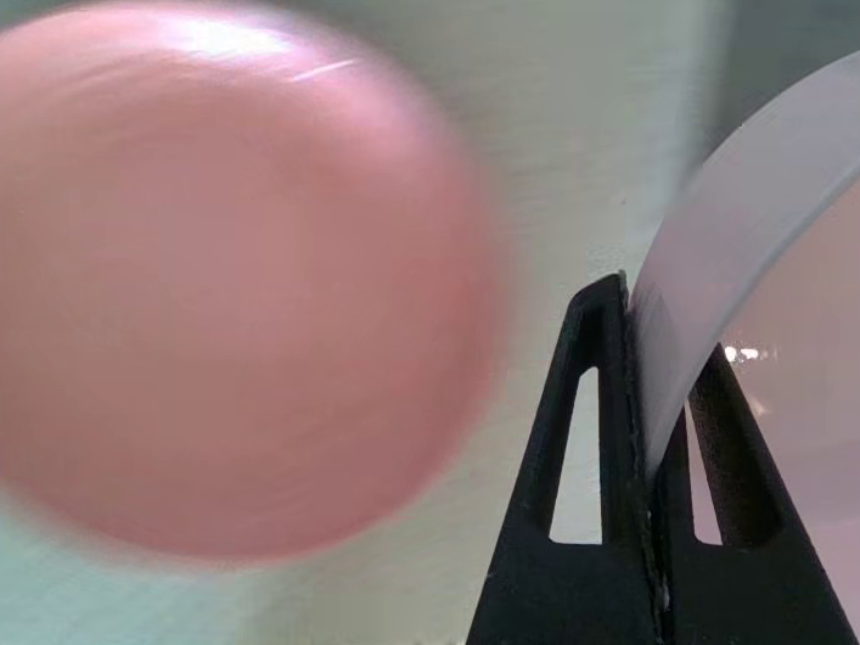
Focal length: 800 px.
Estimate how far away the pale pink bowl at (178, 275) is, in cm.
29.1
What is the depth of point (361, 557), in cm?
36.2
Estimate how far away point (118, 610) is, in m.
0.343
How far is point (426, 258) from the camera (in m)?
0.301
